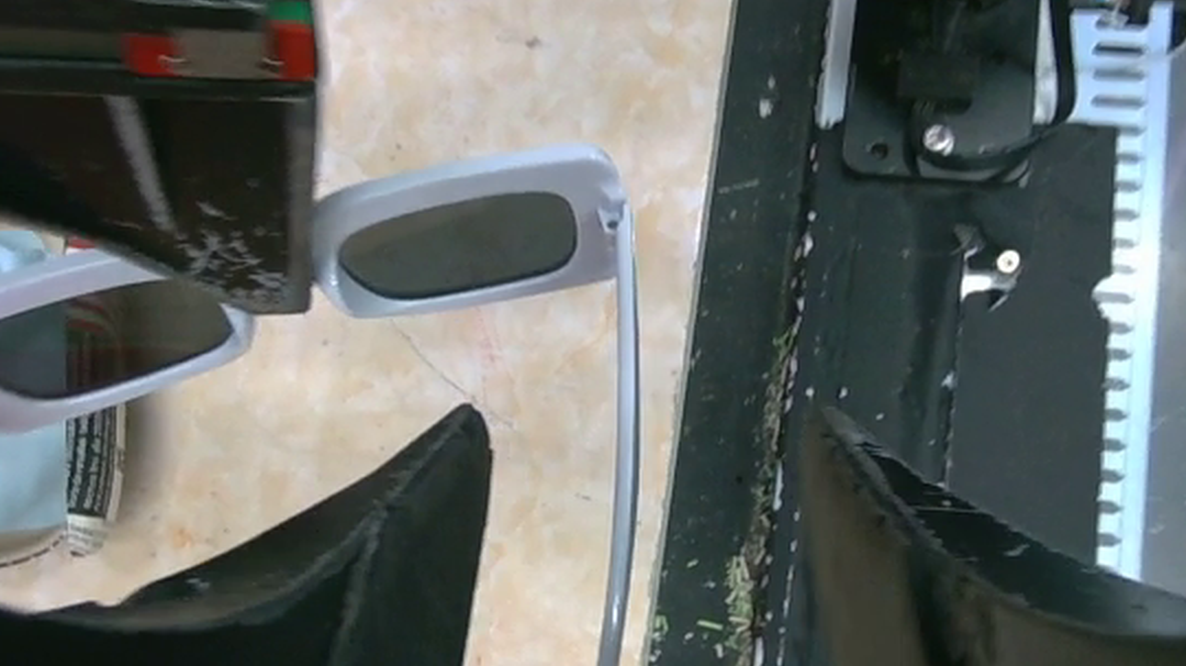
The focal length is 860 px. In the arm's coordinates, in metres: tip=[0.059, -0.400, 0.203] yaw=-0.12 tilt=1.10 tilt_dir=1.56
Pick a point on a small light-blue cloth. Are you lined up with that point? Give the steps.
Small light-blue cloth: pixel (12, 489)
Where the gripper would land, going straight down: (755, 475)
Gap right in the picture ≈ -0.299 m
Gap up in the picture ≈ -0.007 m
Picture right, in the arm's axes = (cos(yaw), sin(yaw)) = (cos(-0.12), sin(-0.12)) = (0.993, -0.120)
Picture up, in the arm's axes = (-sin(yaw), cos(yaw)) = (0.120, 0.993)
Move = gap right * picture right + gap up * picture up = -0.299 * (0.993, -0.120) + (-0.007) * (0.120, 0.993) = (-0.298, 0.029) m
New position = tip + move = (0.059, -0.400) + (-0.298, 0.029) = (-0.239, -0.371) m
Distance to move = sqrt((-0.298)^2 + 0.029^2) = 0.299 m
Lined up (within 0.02 m)? 0.299 >= 0.02, so no
